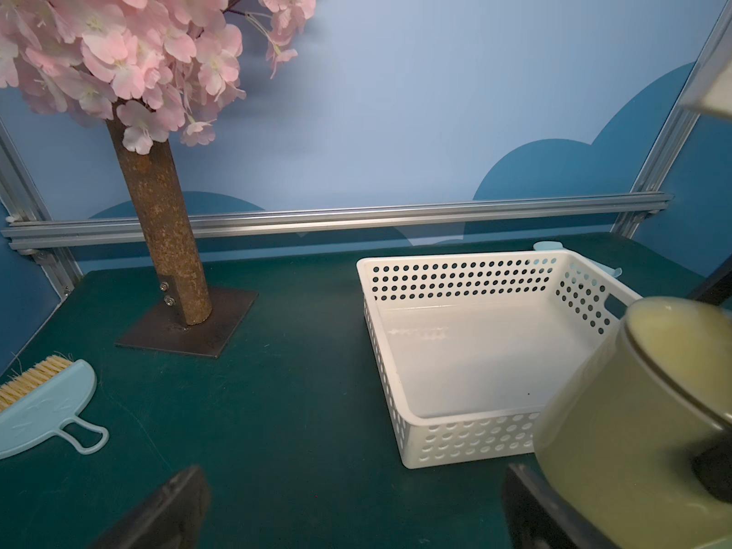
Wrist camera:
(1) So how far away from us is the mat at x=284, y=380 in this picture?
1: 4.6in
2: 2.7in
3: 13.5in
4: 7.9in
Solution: 3
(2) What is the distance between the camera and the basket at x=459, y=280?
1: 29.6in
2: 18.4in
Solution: 2
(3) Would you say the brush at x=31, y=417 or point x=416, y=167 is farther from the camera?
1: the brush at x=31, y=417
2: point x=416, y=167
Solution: 2
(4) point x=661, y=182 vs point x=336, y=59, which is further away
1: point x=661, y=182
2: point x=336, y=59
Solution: 1
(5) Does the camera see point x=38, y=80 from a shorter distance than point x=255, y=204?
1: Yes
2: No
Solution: 1
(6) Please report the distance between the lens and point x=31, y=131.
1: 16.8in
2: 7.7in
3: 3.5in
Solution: 1
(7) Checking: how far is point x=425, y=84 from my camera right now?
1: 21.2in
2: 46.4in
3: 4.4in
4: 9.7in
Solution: 1
